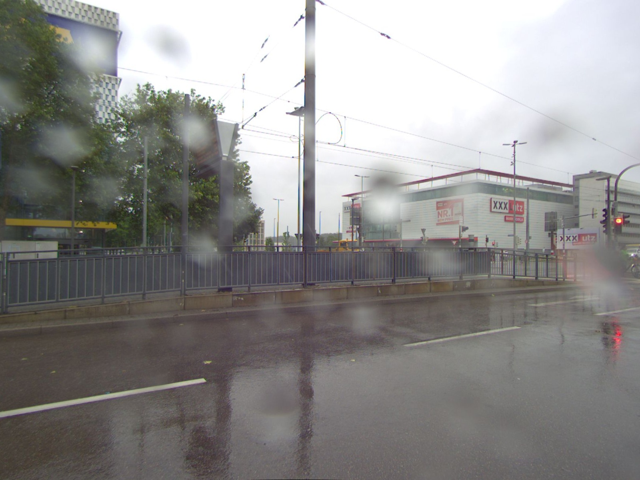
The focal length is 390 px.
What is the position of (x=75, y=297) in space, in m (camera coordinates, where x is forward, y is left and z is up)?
(6.75, 4.34, -0.99)

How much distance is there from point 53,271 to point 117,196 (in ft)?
104

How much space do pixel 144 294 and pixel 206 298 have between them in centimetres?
115

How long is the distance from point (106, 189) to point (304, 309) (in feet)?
93.8

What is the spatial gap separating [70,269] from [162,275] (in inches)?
61.0

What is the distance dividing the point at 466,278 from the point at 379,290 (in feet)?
11.9

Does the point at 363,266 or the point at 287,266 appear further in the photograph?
the point at 363,266

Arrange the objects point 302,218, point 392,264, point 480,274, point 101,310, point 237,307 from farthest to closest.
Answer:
point 480,274 → point 392,264 → point 302,218 → point 237,307 → point 101,310

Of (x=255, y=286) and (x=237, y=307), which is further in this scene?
(x=255, y=286)

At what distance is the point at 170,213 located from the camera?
138 feet

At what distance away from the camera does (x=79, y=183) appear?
95.5ft

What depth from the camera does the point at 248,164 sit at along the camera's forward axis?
40.4 metres

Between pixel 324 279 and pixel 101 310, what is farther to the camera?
pixel 324 279

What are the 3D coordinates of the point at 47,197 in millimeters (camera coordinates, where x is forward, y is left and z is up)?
(34827, 24994, 3764)

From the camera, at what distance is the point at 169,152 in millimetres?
35619

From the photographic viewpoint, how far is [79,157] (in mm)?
28221

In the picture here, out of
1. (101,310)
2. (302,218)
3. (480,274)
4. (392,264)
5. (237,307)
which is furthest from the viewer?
(480,274)

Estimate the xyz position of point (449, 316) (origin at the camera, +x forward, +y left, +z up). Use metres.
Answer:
(12.01, -3.87, -2.20)

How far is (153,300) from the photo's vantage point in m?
7.17

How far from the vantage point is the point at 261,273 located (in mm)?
8594

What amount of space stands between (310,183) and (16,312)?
21.1 ft

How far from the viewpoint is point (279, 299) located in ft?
28.7

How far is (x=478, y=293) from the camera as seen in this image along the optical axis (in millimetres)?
11762
